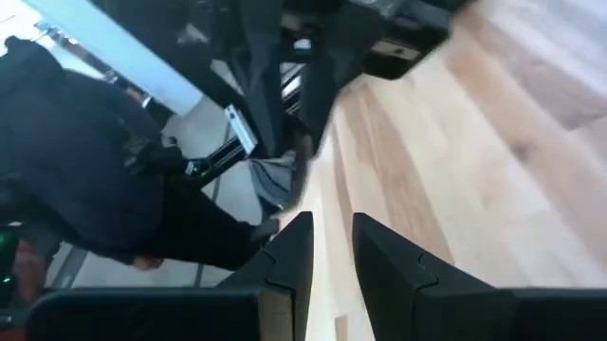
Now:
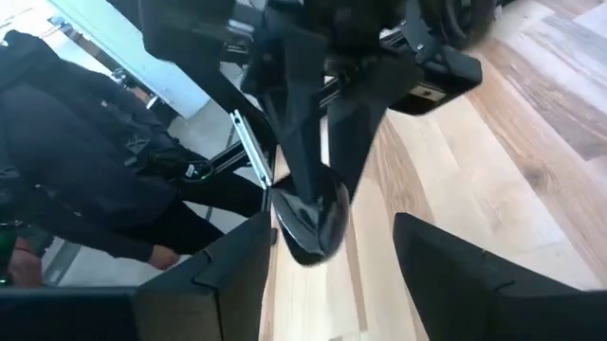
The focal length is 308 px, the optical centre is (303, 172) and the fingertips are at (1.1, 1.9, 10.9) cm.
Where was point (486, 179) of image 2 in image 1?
[476, 157]
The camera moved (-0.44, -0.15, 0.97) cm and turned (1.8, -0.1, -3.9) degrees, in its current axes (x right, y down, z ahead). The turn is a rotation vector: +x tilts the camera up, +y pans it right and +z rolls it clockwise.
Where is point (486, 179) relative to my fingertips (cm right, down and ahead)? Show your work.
Match in image 1: (476, 157)
Lens distortion: small
With the camera's turn undone = (476, 157) rotated by (-1.8, 0.1, 3.9) degrees = (477, 178)
Parallax in x = 477 - 486 = -9 px, too small to triangulate
Depth ~ 30.5 cm
Right of the camera = (x - centre x) * depth / focal length = (486 - 303) * 30.5 / 308 = 18.1 cm
Down from the camera = (y - centre y) * depth / focal length = (179 - 172) * 30.5 / 308 = 0.7 cm
From the fingertips = (right, down, depth) - fingertips = (18.1, 0.7, 30.5) - (1.1, 1.9, 10.9) = (17.0, -1.2, 19.6) cm
Is that point where the fingertips would close? no
